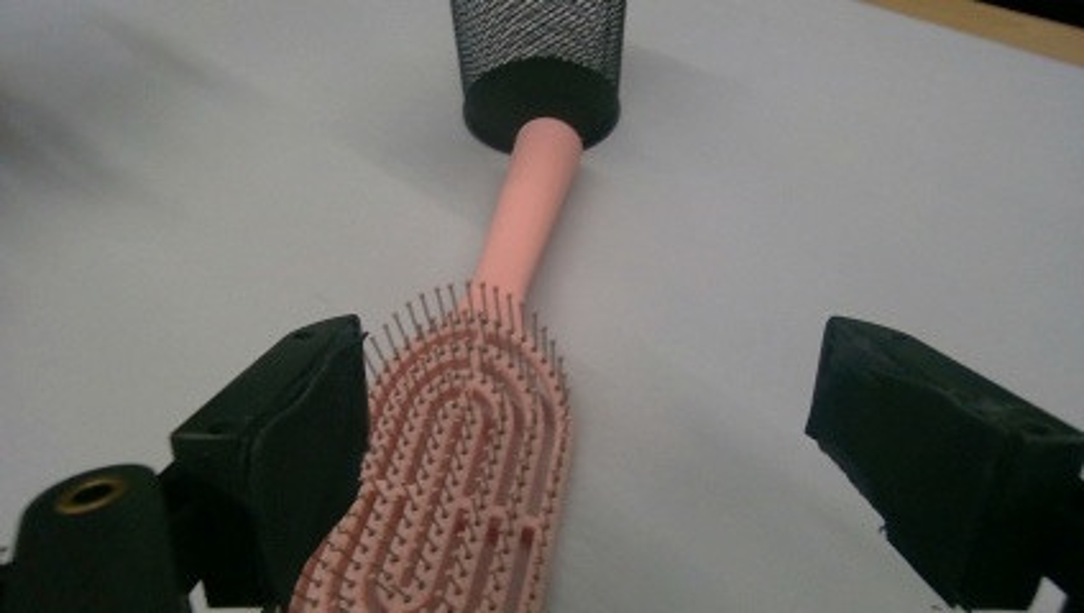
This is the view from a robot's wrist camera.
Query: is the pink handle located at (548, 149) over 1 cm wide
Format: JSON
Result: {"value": true}
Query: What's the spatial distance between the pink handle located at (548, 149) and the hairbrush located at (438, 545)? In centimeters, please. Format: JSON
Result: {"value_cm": 15.8}
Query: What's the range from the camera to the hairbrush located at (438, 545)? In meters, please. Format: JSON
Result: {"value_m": 0.164}
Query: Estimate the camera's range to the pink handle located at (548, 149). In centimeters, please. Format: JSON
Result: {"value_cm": 23.5}
